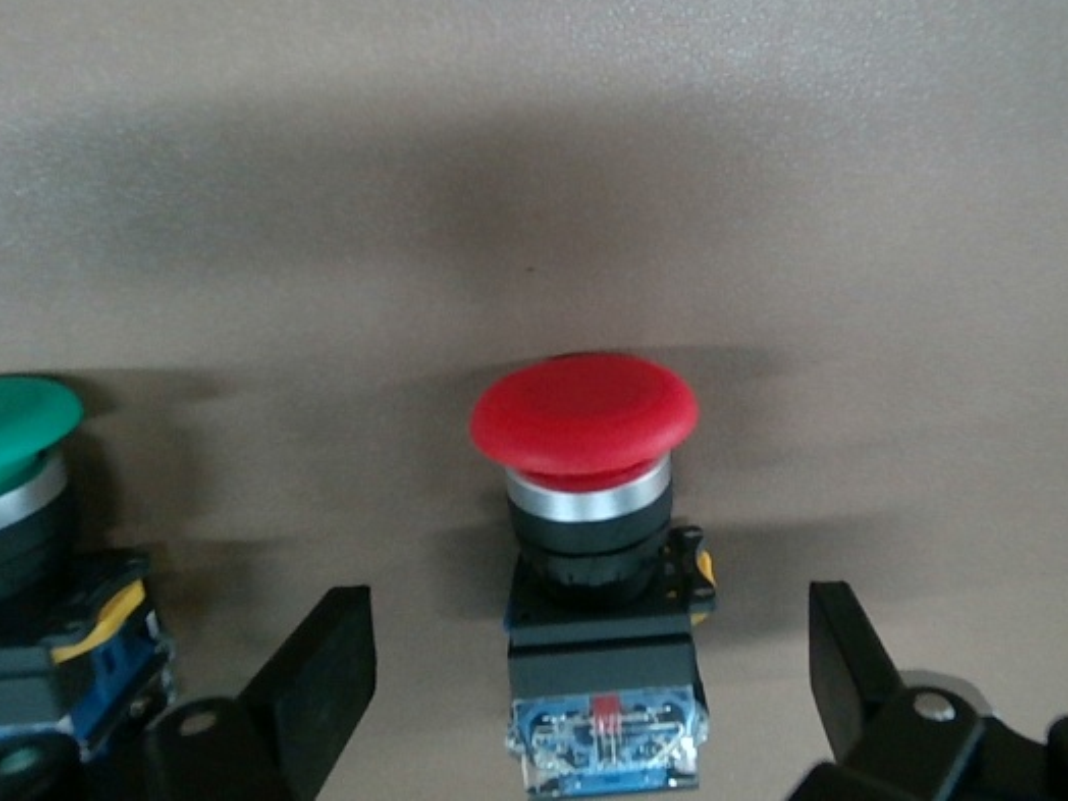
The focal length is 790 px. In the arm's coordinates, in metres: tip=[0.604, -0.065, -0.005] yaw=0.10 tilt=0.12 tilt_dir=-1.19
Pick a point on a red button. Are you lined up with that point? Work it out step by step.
Red button: at (581, 526)
Spot straight below the gripper: (590, 602)
Offset right in the image: about 0.000 m
Offset up in the image: about 0.028 m
Image right, in the arm's axes = (cos(yaw), sin(yaw)) = (cos(0.10), sin(0.10)) = (0.995, 0.100)
Image up, in the arm's axes = (-sin(yaw), cos(yaw)) = (-0.100, 0.995)
Move = offset right * image right + offset up * image up = 0.000 * (0.995, 0.100) + 0.028 * (-0.100, 0.995) = (-0.003, 0.028) m
Goal = tip + move = (0.604, -0.065) + (-0.003, 0.028) = (0.601, -0.037) m
Length of the move = sqrt((-0.003)^2 + 0.028^2) = 0.028 m
Lined up (within 0.02 m)? 0.028 >= 0.02, so no
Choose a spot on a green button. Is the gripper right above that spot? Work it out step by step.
Green button: at (31, 518)
Spot straight below the gripper: (590, 602)
Offset right in the image: about -0.095 m
Offset up in the image: about 0.032 m
Image right, in the arm's axes = (cos(yaw), sin(yaw)) = (cos(0.10), sin(0.10)) = (0.995, 0.100)
Image up, in the arm's axes = (-sin(yaw), cos(yaw)) = (-0.100, 0.995)
Move = offset right * image right + offset up * image up = -0.095 * (0.995, 0.100) + 0.032 * (-0.100, 0.995) = (-0.098, 0.022) m
Goal = tip + move = (0.604, -0.065) + (-0.098, 0.022) = (0.506, -0.043) m
Length of the move = sqrt((-0.098)^2 + 0.022^2) = 0.100 m
Lined up (within 0.02 m)? 0.100 >= 0.02, so no
